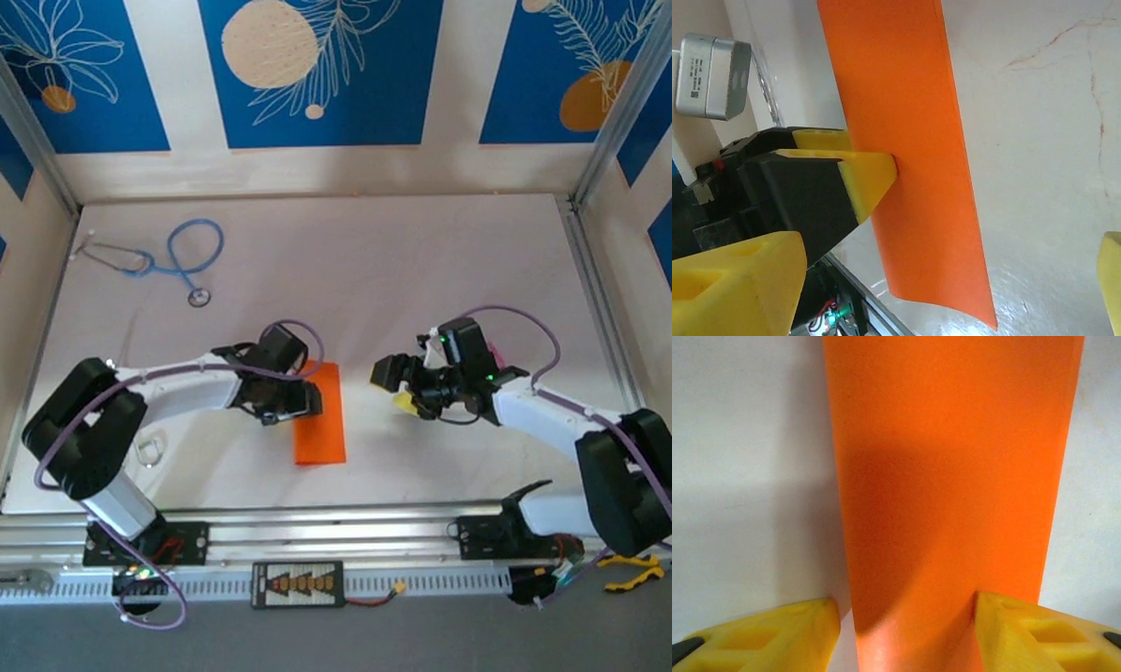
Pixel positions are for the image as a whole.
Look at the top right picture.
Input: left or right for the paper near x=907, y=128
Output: left
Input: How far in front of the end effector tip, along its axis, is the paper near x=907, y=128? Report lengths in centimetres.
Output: about 11.5 cm
